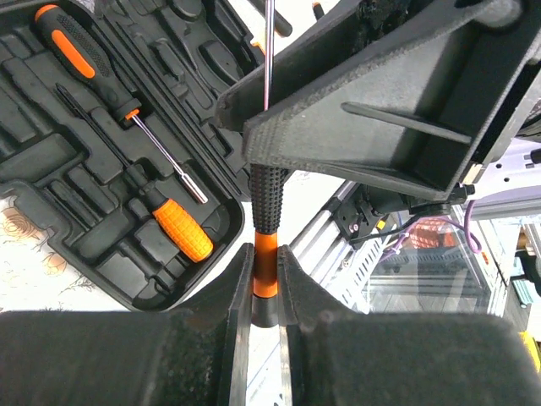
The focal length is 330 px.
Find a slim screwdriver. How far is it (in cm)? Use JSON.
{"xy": [177, 223], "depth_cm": 28.9}
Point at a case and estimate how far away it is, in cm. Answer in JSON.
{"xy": [177, 52], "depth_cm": 33.7}
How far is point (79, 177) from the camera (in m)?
0.249
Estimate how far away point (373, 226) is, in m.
0.513
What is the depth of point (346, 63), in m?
0.105
